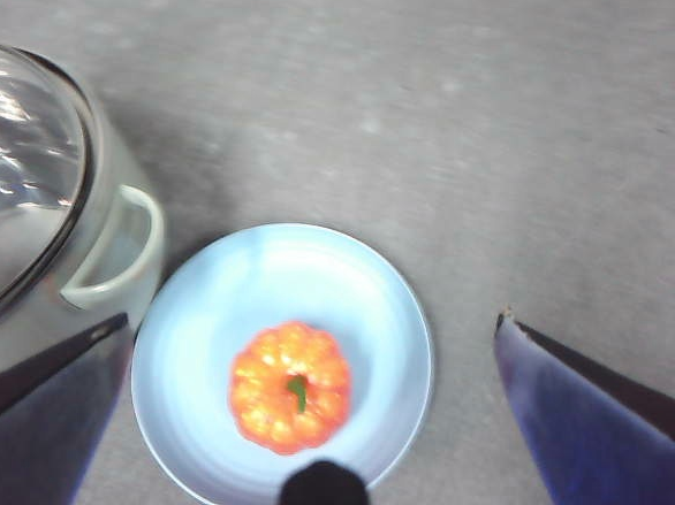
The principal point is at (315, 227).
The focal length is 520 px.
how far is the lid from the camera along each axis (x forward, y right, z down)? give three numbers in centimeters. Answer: (40.3, -23.5, -4.1)
